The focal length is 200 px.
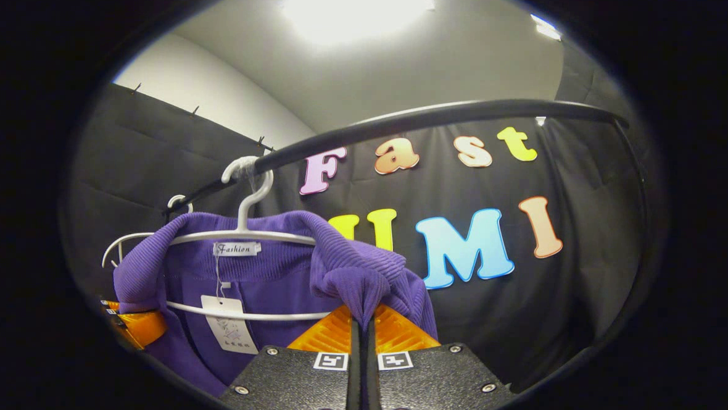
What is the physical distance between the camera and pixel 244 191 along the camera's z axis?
104.7 centimetres

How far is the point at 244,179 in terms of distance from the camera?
0.18 meters

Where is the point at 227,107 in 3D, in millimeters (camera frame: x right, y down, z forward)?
(-1484, -1211, 1518)

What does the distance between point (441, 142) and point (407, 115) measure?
899mm

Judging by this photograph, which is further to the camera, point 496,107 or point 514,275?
point 514,275

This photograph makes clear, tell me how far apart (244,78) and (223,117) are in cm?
63.6

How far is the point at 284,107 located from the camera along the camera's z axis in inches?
85.51

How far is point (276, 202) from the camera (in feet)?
3.46

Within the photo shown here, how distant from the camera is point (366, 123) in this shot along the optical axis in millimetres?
138

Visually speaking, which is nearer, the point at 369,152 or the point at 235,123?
the point at 369,152

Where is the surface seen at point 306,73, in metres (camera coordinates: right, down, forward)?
(-0.645, -1.678, 1.695)

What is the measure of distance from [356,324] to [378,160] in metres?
0.94

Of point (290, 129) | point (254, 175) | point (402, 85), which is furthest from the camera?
point (290, 129)

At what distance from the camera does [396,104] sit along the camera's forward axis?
91.07 inches

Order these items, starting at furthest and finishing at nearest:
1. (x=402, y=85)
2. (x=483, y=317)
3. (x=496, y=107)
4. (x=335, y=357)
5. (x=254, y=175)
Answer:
1. (x=402, y=85)
2. (x=483, y=317)
3. (x=254, y=175)
4. (x=496, y=107)
5. (x=335, y=357)

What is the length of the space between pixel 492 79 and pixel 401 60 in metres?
1.17

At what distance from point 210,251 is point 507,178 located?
95.4 centimetres

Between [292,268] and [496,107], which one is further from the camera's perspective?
[292,268]

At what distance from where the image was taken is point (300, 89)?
1.95 meters

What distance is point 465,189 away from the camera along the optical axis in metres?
0.73

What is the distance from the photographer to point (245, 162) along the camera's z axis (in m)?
0.18

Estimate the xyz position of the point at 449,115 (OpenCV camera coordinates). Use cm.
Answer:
(6.0, -7.2, 11.8)

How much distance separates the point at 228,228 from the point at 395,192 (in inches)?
28.86
